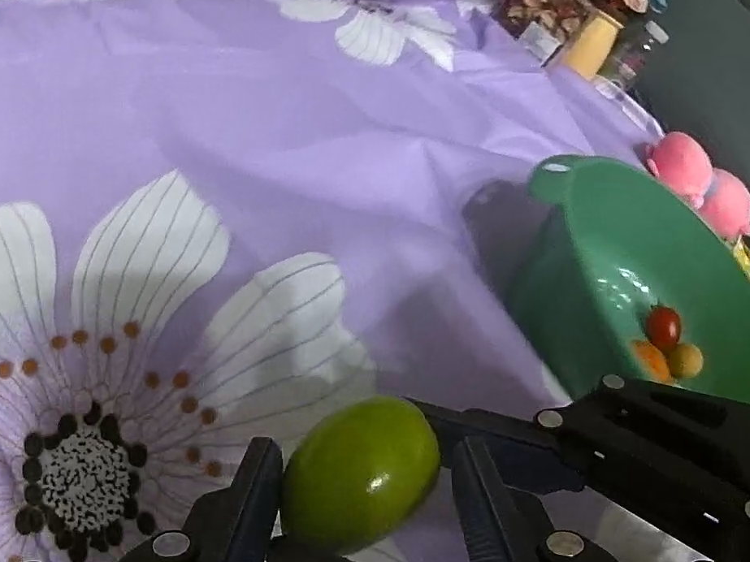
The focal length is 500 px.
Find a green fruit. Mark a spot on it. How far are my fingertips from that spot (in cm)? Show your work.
Where the fingertips would meet: at (369, 451), depth ≈ 13.1 cm
Green fruit: at (361, 473), depth ≈ 10.8 cm
Ahead = object depth - fingertip depth = 10.8 - 13.1 = -2.3 cm
Right of the fingertips ≈ -0.2 cm
Down from the fingertips ≈ -0.1 cm
Total distance = √(ahead² + right² + down²) = √((-2.3)² + (-0.2)² + (-0.1)²) = 2.3 cm
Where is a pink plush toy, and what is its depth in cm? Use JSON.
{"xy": [678, 161], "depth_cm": 51.7}
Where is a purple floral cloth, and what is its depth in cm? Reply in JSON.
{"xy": [45, 249], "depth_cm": 16.4}
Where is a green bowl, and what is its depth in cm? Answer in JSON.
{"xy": [618, 245], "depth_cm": 31.6}
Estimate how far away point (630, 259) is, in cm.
32.2
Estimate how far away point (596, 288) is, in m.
0.186
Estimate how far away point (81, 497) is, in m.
0.137
